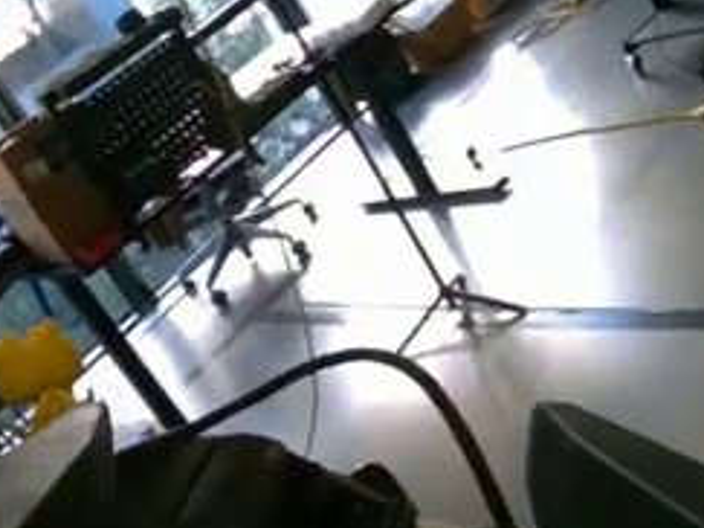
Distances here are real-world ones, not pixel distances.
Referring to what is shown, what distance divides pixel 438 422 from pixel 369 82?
1.529 metres

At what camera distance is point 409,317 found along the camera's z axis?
302.9 cm

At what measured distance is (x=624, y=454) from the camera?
9.2 centimetres

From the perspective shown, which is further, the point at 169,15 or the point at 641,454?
the point at 169,15

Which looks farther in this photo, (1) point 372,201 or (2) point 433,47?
(2) point 433,47

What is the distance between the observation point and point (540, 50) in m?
4.575

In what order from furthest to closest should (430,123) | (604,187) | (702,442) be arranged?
1. (430,123)
2. (604,187)
3. (702,442)

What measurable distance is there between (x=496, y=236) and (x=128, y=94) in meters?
1.355

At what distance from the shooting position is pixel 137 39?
2.451m

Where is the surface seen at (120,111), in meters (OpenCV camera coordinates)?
(-0.615, -0.401, 2.436)

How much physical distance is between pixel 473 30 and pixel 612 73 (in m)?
1.618

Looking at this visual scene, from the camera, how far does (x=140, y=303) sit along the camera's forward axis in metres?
4.152

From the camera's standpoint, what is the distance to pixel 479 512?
2101mm

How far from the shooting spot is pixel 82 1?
4051 mm

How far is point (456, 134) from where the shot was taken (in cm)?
420.6

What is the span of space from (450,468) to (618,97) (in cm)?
189.7

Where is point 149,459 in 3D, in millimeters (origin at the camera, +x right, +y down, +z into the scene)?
(-93, 89, 419)

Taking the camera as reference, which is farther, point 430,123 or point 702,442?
point 430,123

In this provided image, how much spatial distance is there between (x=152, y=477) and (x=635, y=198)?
2.745 meters

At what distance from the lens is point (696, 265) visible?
250.8 cm

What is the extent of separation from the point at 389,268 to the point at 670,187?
3.237ft

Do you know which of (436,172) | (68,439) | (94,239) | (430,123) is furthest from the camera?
(430,123)

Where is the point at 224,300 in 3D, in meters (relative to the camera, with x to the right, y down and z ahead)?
(-0.552, 0.154, 3.978)
